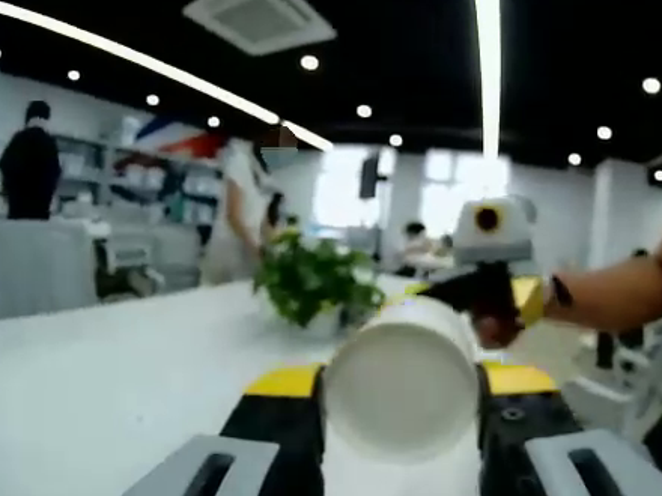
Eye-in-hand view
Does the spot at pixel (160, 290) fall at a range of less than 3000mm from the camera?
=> yep
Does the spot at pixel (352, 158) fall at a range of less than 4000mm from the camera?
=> nope
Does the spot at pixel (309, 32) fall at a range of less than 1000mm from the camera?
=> nope
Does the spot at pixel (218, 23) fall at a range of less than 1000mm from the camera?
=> nope
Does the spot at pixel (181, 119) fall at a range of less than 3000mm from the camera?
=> nope
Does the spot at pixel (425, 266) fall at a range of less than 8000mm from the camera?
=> yep
